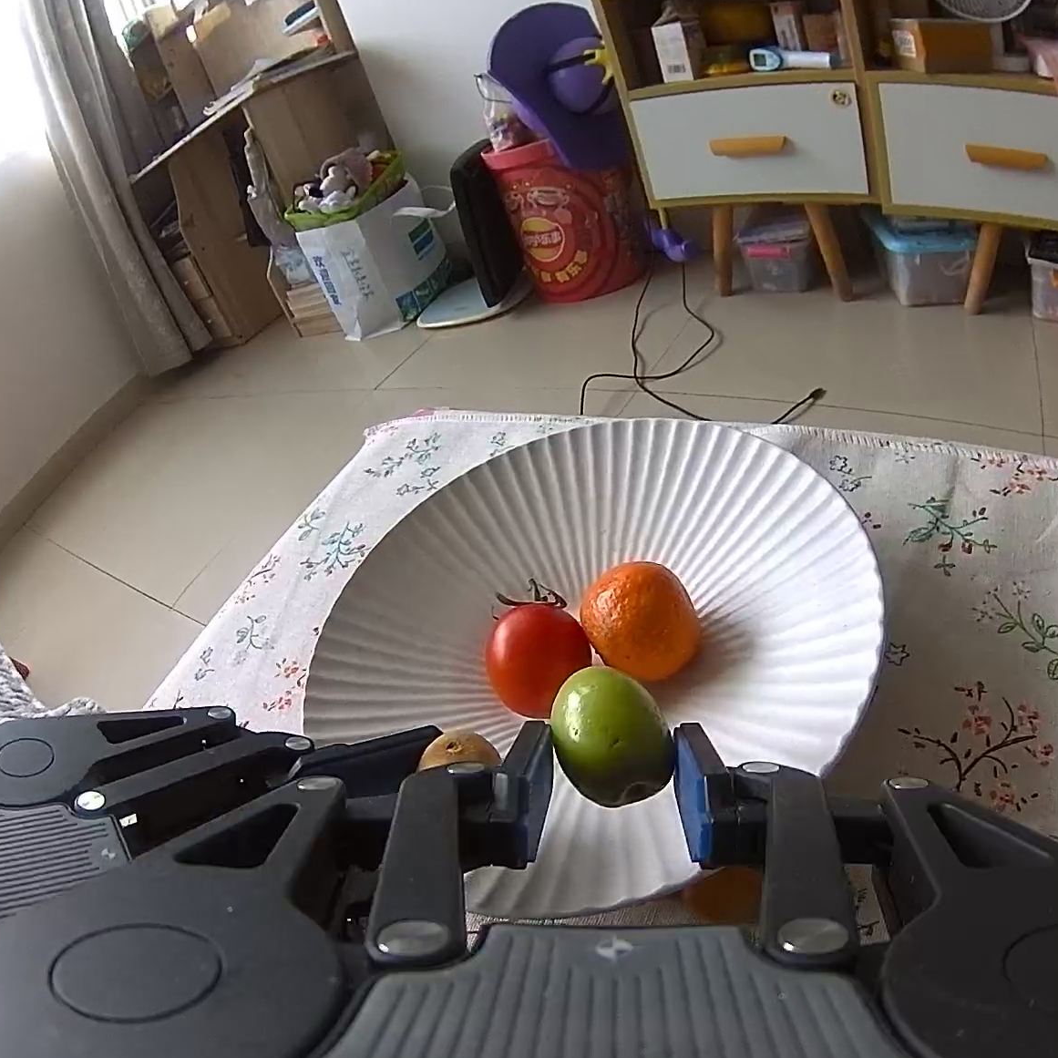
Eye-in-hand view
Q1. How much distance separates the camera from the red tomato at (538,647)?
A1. 8.9 in

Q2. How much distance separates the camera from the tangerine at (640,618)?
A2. 8.6 in

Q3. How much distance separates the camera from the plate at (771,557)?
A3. 9.4 in

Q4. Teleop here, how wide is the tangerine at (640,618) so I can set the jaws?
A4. 1.4 in

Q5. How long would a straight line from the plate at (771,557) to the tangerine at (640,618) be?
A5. 2.2 in

